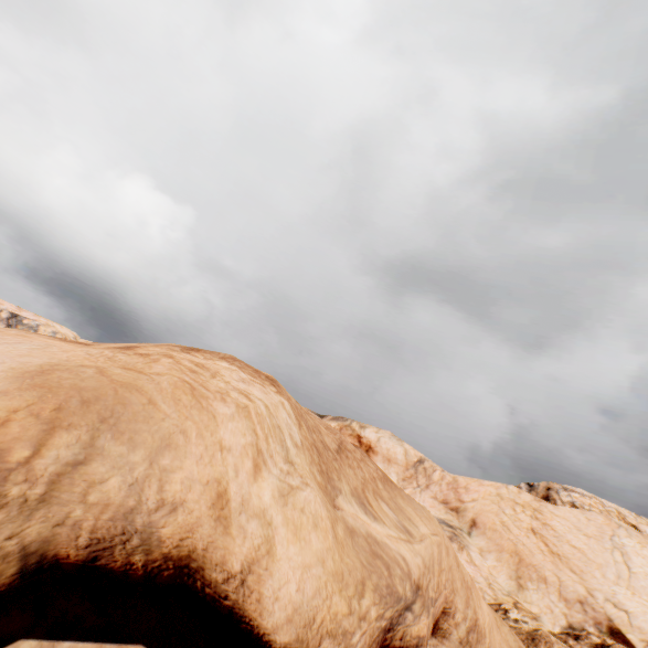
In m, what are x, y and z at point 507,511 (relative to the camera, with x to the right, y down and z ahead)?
(12.30, 12.68, 23.46)

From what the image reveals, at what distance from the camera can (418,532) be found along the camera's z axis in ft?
20.3

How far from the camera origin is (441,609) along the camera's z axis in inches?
243

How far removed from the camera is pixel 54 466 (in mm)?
2702

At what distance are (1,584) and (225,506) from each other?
1.66 m

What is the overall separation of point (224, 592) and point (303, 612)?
2.86 feet

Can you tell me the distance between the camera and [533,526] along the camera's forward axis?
2212 centimetres

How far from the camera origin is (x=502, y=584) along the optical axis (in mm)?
19296

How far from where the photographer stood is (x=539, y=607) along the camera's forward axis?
58.1ft

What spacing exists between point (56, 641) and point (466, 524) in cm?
2619

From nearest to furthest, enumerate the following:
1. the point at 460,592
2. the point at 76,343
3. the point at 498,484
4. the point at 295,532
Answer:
the point at 295,532
the point at 76,343
the point at 460,592
the point at 498,484

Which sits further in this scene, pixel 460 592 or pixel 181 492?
pixel 460 592

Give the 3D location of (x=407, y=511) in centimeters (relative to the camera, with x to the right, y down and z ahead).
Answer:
(162, 365, 679)

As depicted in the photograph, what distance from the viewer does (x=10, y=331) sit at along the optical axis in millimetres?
4190

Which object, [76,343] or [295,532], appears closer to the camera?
[295,532]

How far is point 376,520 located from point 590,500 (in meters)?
84.9

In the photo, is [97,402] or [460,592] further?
[460,592]

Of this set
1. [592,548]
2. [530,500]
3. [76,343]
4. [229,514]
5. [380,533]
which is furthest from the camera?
[530,500]

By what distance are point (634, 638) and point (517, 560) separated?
562 centimetres

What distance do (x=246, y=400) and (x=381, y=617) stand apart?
3.03 metres

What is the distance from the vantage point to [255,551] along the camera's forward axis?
11.7 feet

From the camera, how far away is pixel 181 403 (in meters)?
3.85

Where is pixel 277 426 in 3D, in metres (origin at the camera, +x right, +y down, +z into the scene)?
(-0.63, 1.41, 4.78)
